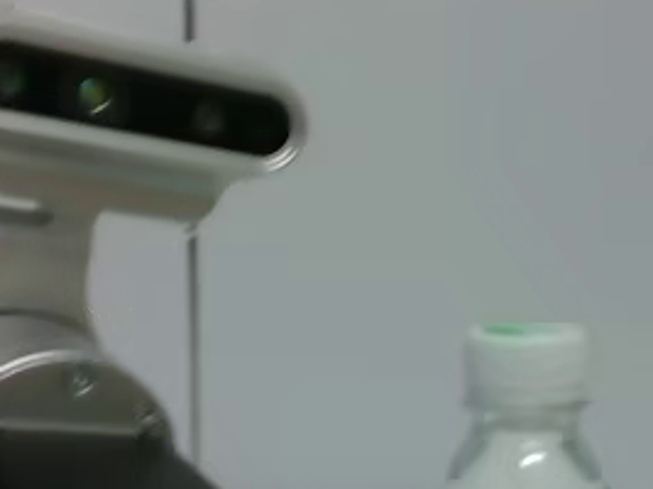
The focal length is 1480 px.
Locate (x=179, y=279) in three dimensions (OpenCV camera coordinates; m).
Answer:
(-0.077, 0.019, 0.787)

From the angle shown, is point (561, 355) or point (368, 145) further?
point (368, 145)

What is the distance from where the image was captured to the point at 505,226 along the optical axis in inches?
31.38

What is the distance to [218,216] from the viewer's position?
78.1cm

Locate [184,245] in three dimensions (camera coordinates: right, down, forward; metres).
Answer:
(-0.074, 0.001, 0.785)

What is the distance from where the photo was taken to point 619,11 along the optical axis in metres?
0.788

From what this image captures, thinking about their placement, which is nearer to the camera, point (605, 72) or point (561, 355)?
point (561, 355)

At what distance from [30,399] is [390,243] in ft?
1.470

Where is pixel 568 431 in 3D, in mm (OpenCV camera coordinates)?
(62, 48, 374)

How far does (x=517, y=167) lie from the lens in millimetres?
793

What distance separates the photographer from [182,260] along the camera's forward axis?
78.6cm

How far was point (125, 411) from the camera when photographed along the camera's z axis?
36.6cm

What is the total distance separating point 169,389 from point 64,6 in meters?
0.204

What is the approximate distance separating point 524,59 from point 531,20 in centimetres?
2.1

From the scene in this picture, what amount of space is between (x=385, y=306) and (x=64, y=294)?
1.345ft

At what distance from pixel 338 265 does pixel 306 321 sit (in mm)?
35

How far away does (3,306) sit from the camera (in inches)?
15.51

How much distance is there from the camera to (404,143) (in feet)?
2.576

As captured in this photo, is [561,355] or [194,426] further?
[194,426]

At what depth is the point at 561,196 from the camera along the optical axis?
2.616 feet

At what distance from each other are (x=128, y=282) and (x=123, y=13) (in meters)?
0.138
